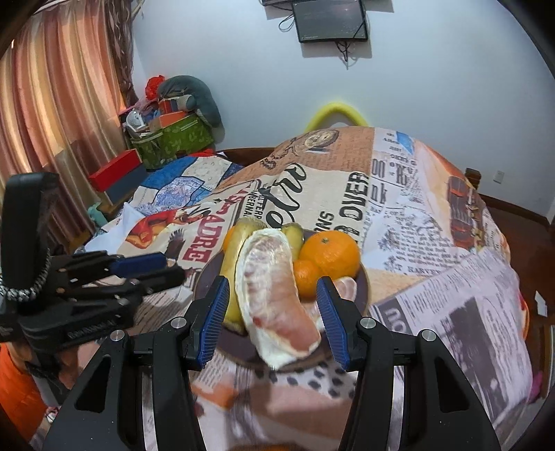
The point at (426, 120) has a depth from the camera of 915 millimetres.
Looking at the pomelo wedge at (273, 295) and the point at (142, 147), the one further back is the point at (142, 147).
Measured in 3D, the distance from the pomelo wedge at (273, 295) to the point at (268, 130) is 1473 millimetres.
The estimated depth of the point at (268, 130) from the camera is 1425 millimetres.
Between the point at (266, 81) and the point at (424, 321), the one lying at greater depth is the point at (266, 81).
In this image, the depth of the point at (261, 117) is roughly 1370 millimetres.
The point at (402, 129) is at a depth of 1036 millimetres.
